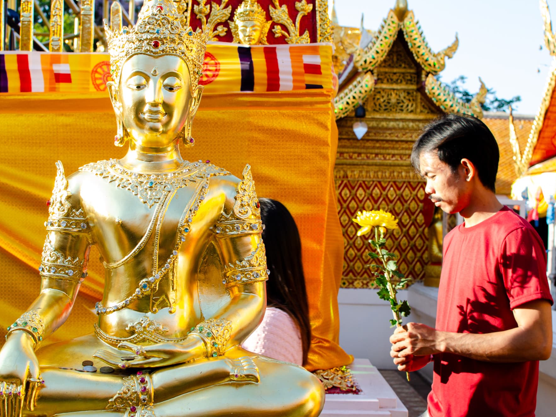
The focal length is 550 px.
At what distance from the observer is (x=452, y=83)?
26.9 m

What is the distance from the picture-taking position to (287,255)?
2.94 meters

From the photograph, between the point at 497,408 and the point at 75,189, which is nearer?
the point at 497,408

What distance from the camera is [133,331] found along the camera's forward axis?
195 cm

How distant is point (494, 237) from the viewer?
1623 millimetres

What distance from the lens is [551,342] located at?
5.03ft

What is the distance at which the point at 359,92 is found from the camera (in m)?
6.15

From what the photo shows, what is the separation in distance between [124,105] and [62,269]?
67 cm

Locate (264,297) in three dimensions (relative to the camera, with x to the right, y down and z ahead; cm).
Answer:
(-5, 34, 210)

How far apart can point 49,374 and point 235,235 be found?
0.79 metres

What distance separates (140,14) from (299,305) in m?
1.68

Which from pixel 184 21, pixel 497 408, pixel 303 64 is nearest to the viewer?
pixel 497 408

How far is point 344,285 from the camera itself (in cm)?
653

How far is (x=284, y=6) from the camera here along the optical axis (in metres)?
3.34

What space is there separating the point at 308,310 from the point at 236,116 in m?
1.18

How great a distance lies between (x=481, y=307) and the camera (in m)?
1.66

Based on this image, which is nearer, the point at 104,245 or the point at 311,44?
the point at 104,245

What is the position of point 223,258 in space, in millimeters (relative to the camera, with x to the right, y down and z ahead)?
(-212, 195, 2140)

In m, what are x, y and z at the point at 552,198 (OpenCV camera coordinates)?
(3.21, -0.12, 6.57)

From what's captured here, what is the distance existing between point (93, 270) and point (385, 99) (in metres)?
4.47

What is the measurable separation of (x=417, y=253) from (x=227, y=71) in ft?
14.1

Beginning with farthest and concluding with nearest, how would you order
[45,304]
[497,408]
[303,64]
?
1. [303,64]
2. [45,304]
3. [497,408]

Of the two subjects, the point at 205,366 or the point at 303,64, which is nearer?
the point at 205,366
